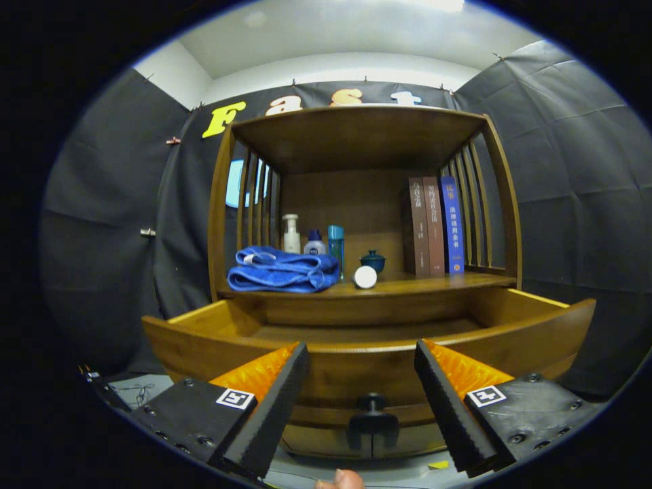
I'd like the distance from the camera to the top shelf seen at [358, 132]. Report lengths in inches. Approximately 17.1 inches.
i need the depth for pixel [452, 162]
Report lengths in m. I'd say 0.519 metres.
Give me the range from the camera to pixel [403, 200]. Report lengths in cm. The depth is 58.3 centimetres.
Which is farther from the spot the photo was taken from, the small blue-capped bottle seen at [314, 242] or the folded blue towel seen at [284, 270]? The small blue-capped bottle lies farther out.
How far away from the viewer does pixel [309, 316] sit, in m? Maybe 0.468 metres.
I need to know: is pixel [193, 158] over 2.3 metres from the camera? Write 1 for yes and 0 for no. 0
